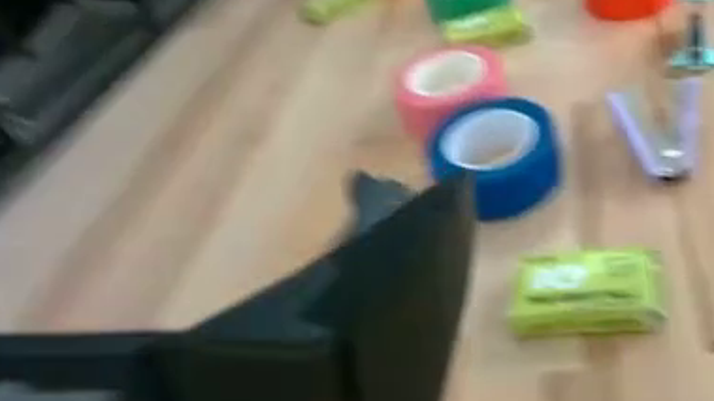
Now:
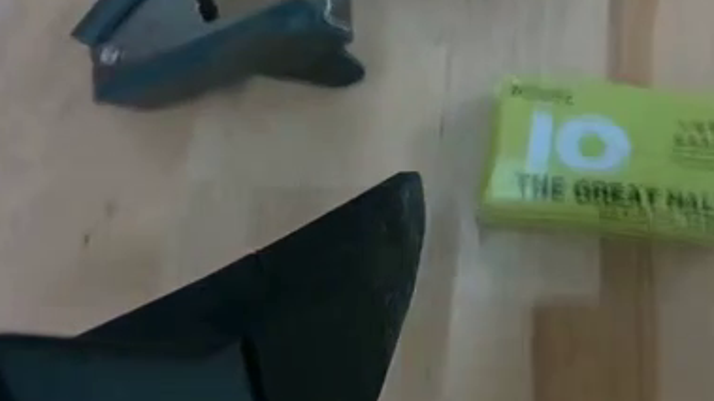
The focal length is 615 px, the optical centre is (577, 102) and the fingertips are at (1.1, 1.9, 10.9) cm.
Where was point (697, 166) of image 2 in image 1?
[621, 276]
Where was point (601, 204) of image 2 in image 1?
[572, 303]
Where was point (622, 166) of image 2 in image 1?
[582, 283]
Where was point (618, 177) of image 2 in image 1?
[580, 289]
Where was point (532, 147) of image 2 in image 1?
[535, 284]
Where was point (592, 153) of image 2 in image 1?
[566, 280]
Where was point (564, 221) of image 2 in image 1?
[555, 321]
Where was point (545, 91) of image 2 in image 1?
[542, 258]
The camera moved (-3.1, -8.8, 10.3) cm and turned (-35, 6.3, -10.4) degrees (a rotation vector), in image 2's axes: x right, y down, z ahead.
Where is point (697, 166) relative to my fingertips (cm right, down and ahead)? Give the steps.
Match in image 1: (621, 276)
Lens distortion: small
Corrected for the turn = (621, 276) rotated by (35, -6.3, 10.4) degrees = (555, -112)
Disparity in y = -112 − 166 = -278 px
Pixels from centre = -112 − 102 = -214 px
Depth = (focal length × move down − pixels from centre × move ahead) ÷ disparity = (615 × (-8.8) − (-214) × 10.3) ÷ (-278) = (-5412 − (-2204.2)) ÷ (-278) = -3207.8 ÷ (-278) = 11.5 cm
Right of the camera = (x − centre x) × depth ÷ focal length = (697 − 577) × 11.5 ÷ 615 = 2.2 cm
Down from the camera = (y − centre y) × depth ÷ focal length = (166 − 102) × 11.5 ÷ 615 = 1.2 cm
From the fingertips = (right, down, depth) − fingertips = (2.2, 1.2, 11.5) − (1.1, 1.9, 10.9) = (1.1, -0.7, 0.6) cm
Would the fingertips close on that exact spot? maybe
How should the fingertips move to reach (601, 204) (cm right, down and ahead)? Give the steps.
Match in image 1: (572, 303)
Lens distortion: small
Corrected for the turn = (572, 303) rotated by (35, -6.3, 10.4) degrees = (501, -94)
Disparity in y = -94 − 204 = -298 px
Pixels from centre = -94 − 102 = -196 px
Depth = (focal length × move down − pixels from centre × move ahead) ÷ disparity = (615 × (-8.8) − (-196) × 10.3) ÷ (-298) = (-5412 − (-2018.8)) ÷ (-298) = -3393.2 ÷ (-298) = 11.4 cm
Right of the camera = (x − centre x) × depth ÷ focal length = (601 − 577) × 11.4 ÷ 615 = 0.4 cm
Down from the camera = (y − centre y) × depth ÷ focal length = (204 − 102) × 11.4 ÷ 615 = 1.9 cm
From the fingertips = (right, down, depth) − fingertips = (0.4, 1.9, 11.4) − (1.1, 1.9, 10.9) = (-0.7, 0.0, 0.5) cm
Would the fingertips close on that exact spot? yes
